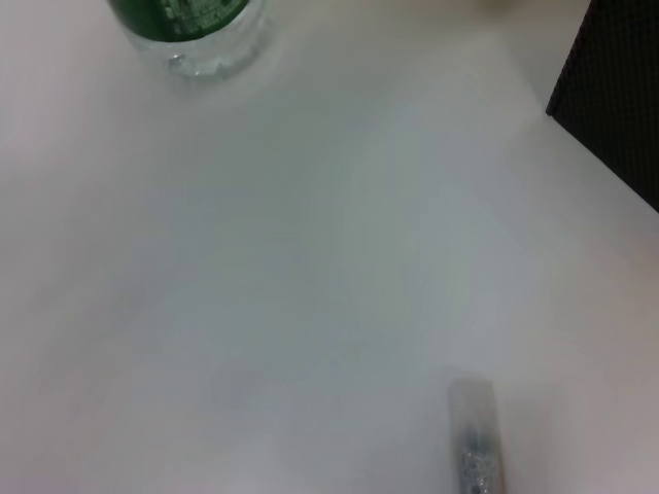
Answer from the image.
### What's the depth of the art knife at pixel [476, 437] in this frame?
20.6 centimeters

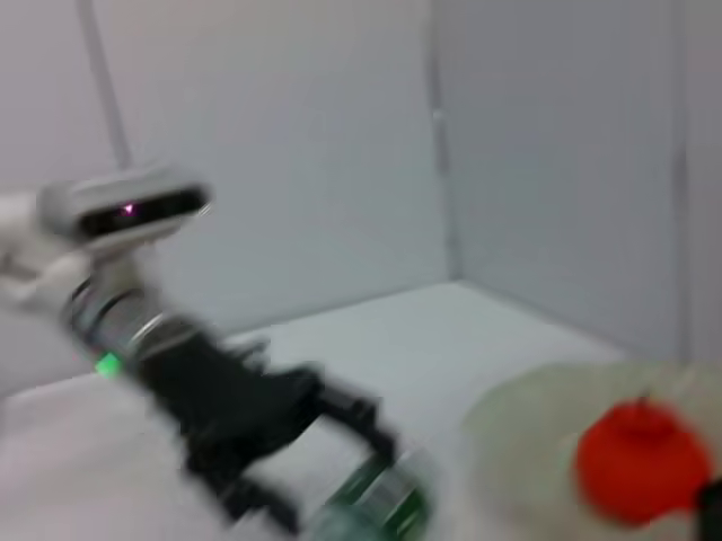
### What's the depth of the bottle at pixel [379, 507] in this frame?
40.9 centimeters

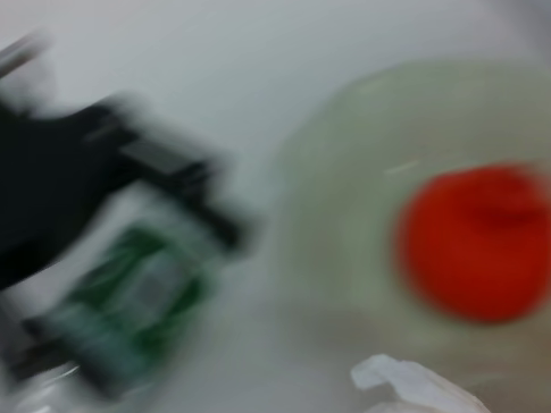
### What's the depth of the bottle at pixel [119, 311] in this frame?
31.0 centimeters

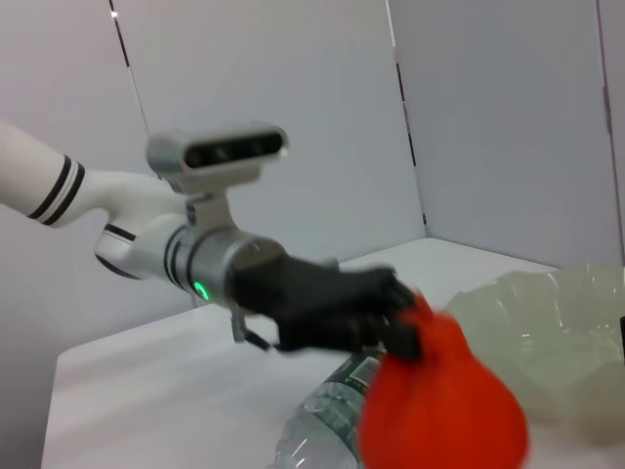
### What's the depth of the spot at pixel [7, 331] in this frame?
82.1 centimeters

